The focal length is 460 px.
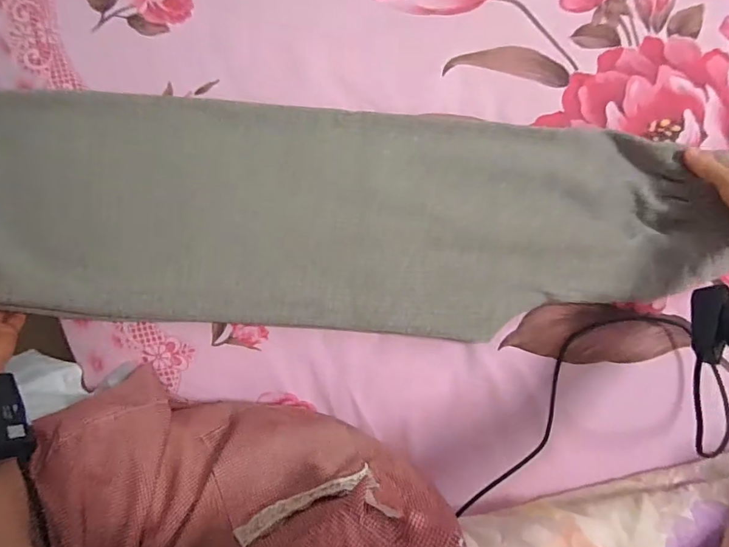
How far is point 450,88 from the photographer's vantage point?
2.012ft

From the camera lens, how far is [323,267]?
55.0 cm

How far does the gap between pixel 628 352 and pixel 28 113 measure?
0.77 meters

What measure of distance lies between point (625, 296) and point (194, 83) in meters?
0.60

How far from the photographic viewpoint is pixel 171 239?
53.9cm

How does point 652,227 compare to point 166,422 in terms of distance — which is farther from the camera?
point 652,227

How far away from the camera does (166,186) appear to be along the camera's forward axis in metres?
0.55

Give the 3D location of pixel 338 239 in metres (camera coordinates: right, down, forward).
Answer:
(-0.032, -0.041, 0.560)

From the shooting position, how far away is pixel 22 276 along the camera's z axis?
51.0 centimetres

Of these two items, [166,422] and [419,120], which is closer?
[166,422]

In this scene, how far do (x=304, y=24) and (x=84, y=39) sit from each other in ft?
0.90

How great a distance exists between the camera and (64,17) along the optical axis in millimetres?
574

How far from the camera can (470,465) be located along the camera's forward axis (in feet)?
1.81

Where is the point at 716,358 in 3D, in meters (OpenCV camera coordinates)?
(0.323, 0.078, 0.422)

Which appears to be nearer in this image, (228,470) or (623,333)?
(228,470)

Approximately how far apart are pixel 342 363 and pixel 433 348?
0.11m

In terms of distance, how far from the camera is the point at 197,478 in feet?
1.39

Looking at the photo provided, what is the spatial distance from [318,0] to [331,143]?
213 millimetres

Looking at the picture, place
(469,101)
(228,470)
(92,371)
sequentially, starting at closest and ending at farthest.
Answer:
(228,470)
(92,371)
(469,101)

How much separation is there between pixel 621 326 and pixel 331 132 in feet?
1.45

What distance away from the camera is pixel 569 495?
52.6 cm

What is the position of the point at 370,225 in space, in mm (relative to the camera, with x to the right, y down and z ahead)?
(7, -58, 564)

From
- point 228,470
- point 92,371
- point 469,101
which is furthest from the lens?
point 469,101
